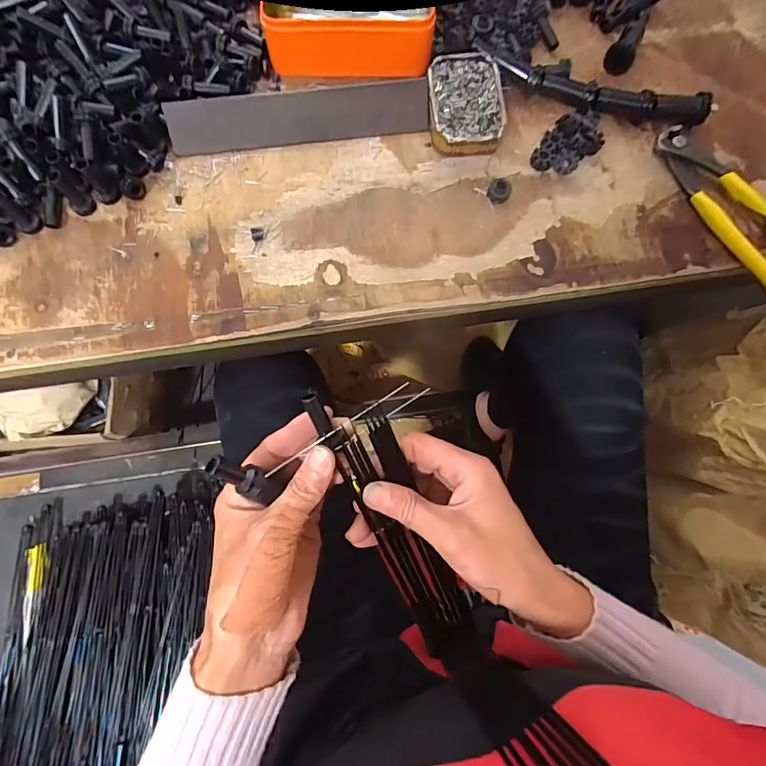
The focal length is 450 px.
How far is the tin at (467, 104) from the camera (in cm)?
38.5
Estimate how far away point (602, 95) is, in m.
0.37
